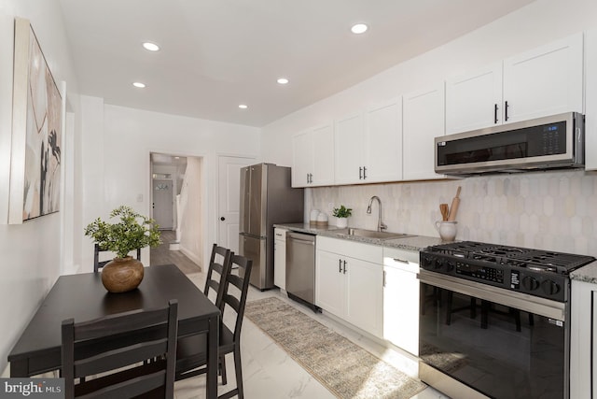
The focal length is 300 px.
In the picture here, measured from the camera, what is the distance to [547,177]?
2.06 metres

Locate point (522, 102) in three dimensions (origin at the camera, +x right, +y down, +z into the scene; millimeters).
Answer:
(1441, -623, 1900)

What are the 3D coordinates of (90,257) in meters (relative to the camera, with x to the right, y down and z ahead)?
(-2.88, 0.80, 4.10)

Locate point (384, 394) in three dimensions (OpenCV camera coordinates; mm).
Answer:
(578, 1307, 1983)

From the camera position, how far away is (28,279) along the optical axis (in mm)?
1375

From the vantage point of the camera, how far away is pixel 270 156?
17.8 feet

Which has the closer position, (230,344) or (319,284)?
(230,344)

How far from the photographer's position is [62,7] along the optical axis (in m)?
2.14

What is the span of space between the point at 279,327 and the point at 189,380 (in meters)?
1.05

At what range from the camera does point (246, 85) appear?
3.58m

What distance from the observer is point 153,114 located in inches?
184

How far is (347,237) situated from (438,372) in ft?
4.18

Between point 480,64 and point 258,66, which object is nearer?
point 480,64

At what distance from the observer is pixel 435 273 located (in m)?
2.02

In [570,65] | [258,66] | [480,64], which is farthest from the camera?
[258,66]

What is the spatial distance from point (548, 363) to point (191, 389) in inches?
83.5

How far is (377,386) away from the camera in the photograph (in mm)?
2066

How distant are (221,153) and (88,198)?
2110 mm

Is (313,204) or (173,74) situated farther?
(313,204)

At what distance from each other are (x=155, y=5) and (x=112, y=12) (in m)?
0.37

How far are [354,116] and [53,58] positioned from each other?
8.39 feet

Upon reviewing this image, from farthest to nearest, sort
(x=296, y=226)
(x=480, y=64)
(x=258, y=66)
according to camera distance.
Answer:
(x=296, y=226), (x=258, y=66), (x=480, y=64)

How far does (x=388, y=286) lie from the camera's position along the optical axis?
8.03 feet
